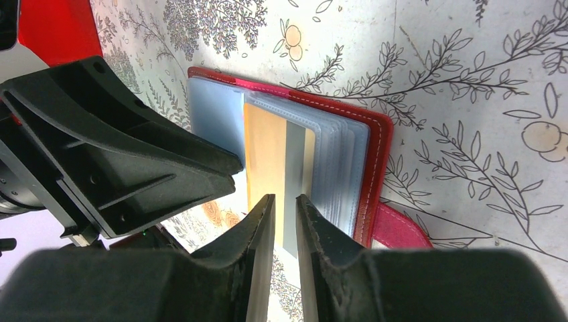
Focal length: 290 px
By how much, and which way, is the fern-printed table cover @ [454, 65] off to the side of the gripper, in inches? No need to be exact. For the fern-printed table cover @ [454, 65]: 2 in right.
